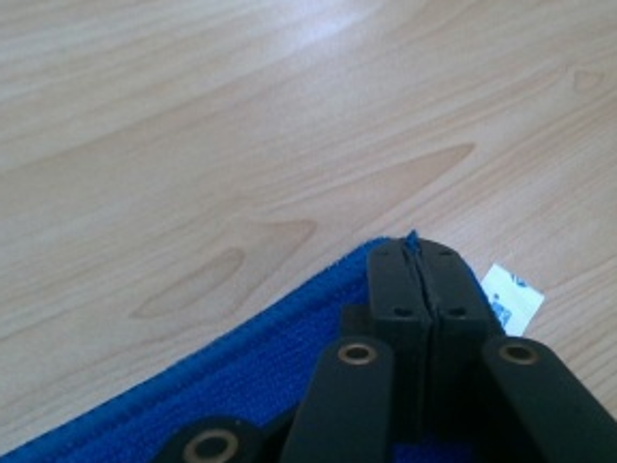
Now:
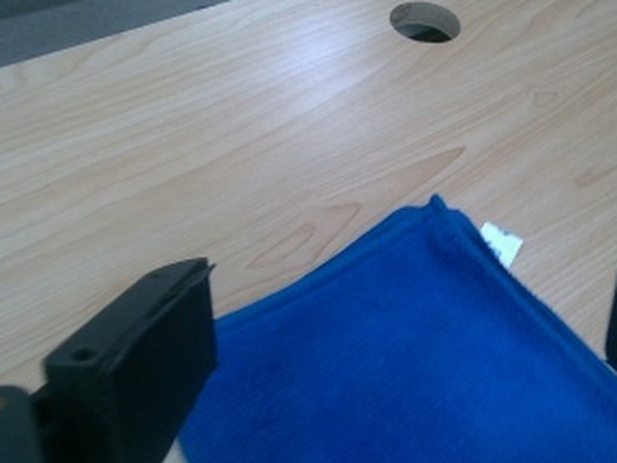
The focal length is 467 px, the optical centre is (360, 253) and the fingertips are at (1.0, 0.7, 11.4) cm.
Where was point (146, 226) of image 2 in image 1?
out of view
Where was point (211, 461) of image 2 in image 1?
out of view
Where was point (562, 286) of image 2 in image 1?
[593, 370]
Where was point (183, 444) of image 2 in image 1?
out of view
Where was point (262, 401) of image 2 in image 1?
out of view
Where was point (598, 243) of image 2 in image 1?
out of view
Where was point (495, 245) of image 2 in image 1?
[504, 301]
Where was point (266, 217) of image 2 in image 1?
[173, 234]
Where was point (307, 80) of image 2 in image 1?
[263, 23]
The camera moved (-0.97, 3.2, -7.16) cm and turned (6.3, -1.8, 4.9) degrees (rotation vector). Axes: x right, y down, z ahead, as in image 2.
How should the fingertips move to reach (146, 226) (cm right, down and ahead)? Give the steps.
Match in image 1: out of view, so can't triangulate
Estimated depth: about 21.1 cm
Right of the camera = (x - centre x) * depth / focal length = (146 - 360) * 21.1 / 467 = -9.7 cm
Down from the camera = (y - centre y) * depth / focal length = (226 - 253) * 21.1 / 467 = -1.2 cm
Offset = (right, down, depth) - fingertips = (-9.7, -1.2, 21.1) - (1.0, 0.7, 11.4) = (-10.7, -1.9, 9.7) cm
Between the fingers? no
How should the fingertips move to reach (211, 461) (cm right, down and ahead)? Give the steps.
Match in image 1: out of view, so can't triangulate
Estimated depth: about 15.8 cm
Right of the camera = (x - centre x) * depth / focal length = (211 - 360) * 15.8 / 467 = -5.0 cm
Down from the camera = (y - centre y) * depth / focal length = (461 - 253) * 15.8 / 467 = 7.0 cm
Offset = (right, down, depth) - fingertips = (-5.0, 7.0, 15.8) - (1.0, 0.7, 11.4) = (-6.0, 6.3, 4.4) cm
Between the fingers? no
